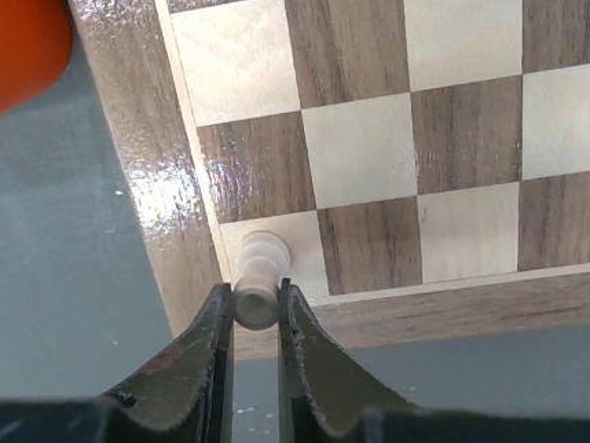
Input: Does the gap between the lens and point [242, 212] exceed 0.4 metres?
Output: No.
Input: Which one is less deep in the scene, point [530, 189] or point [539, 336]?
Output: Point [530, 189], I think.
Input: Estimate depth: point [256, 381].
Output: Depth: 0.221 metres.
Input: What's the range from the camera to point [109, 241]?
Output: 0.194 metres from the camera.
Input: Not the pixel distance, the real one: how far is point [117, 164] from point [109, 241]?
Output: Around 0.030 metres, point to point.
